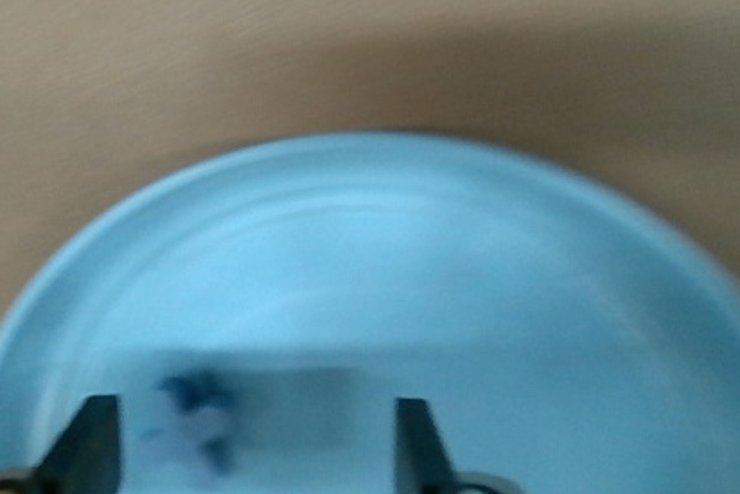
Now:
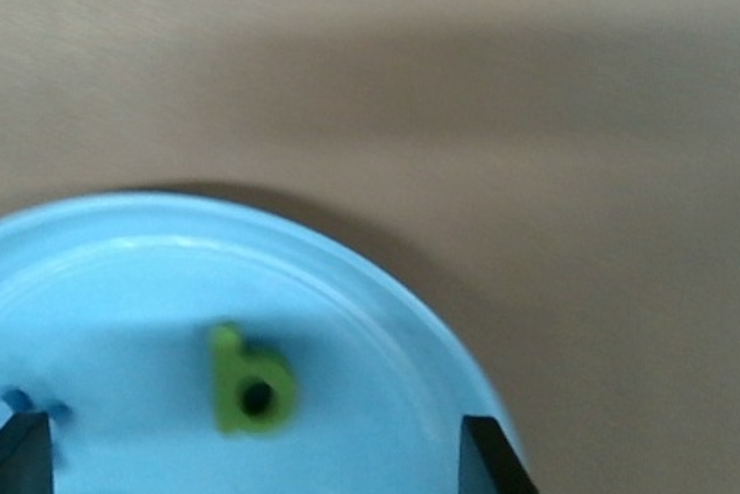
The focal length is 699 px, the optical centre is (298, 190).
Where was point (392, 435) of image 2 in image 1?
[628, 433]
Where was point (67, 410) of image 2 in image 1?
[238, 404]
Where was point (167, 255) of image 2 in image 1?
[359, 219]
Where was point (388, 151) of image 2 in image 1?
[623, 87]
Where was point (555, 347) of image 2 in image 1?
out of view
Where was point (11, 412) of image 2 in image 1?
[178, 405]
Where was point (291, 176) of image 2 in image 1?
[503, 123]
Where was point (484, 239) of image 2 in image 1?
out of view
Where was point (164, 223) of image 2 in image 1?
[360, 179]
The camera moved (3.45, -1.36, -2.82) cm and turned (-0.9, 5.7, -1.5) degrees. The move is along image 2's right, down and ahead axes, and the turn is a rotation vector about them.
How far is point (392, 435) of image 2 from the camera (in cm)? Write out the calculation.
Match in image 1: (628, 433)
Lens distortion: small
With the camera's turn undone = (628, 433) rotated by (0.9, -5.7, 1.5) degrees = (539, 419)
Parallax in x = 539 - 392 = 147 px
Pixels from centre = 539 - 298 = 241 px
Depth = (focal length · move right - pixels from centre · move ahead) / parallax = (699 · 3.45 - 241 · (-2.82)) / 147 = (2411.55 - (-679.62)) / 147 = 3091.17 / 147 = 21.0 cm
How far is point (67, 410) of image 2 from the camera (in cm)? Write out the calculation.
Match in image 1: (238, 404)
Lens distortion: small
With the camera's turn undone = (238, 404) rotated by (0.9, -5.7, 1.5) degrees = (162, 392)
Parallax in x = 162 - 67 = 95 px
Pixels from centre = 162 - 298 = -136 px
Depth = (focal length · move right - pixels from centre · move ahead) / parallax = (699 · 3.45 - (-136) · (-2.82)) / 95 = (2411.55 - 383.52) / 95 = 2028.03 / 95 = 21.3 cm
